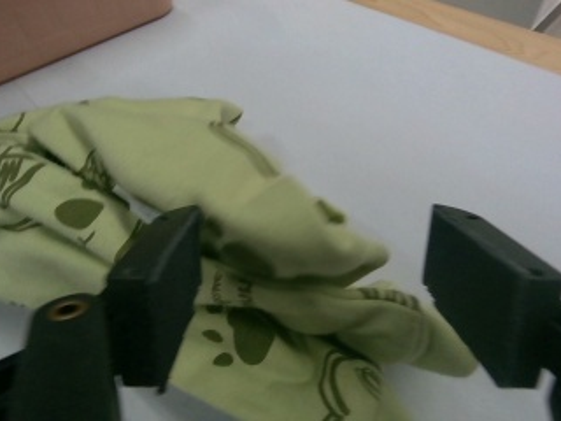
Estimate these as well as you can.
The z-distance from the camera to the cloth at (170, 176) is 11.5 centimetres.
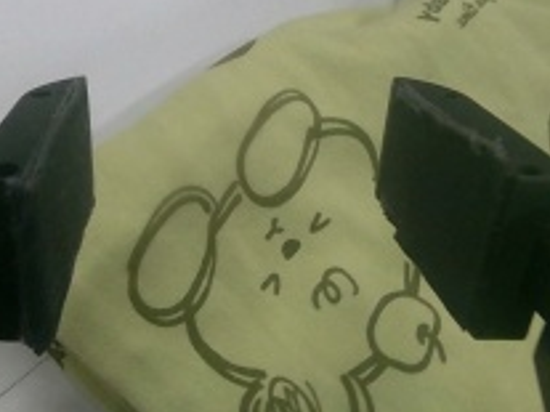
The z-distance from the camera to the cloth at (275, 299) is 15.0 centimetres.
